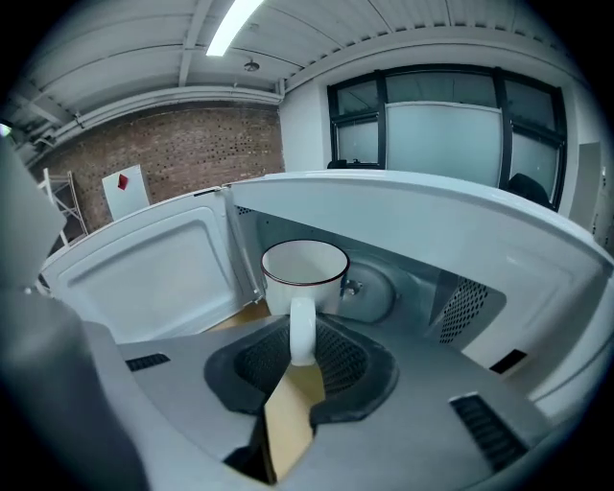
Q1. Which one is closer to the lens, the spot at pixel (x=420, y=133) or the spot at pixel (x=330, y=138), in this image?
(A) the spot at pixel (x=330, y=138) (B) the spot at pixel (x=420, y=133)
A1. (B) the spot at pixel (x=420, y=133)

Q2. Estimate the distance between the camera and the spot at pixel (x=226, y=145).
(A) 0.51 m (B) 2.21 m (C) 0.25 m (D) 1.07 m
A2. (B) 2.21 m

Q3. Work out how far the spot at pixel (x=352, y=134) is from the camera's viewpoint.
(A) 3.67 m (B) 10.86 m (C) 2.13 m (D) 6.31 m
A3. (C) 2.13 m

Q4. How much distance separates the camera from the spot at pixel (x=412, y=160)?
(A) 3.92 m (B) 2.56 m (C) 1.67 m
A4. (C) 1.67 m

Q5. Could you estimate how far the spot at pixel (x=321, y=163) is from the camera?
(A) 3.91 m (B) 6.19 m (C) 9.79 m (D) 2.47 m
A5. (D) 2.47 m

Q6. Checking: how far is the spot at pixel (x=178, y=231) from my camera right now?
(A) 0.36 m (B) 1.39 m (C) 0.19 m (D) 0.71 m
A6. (C) 0.19 m

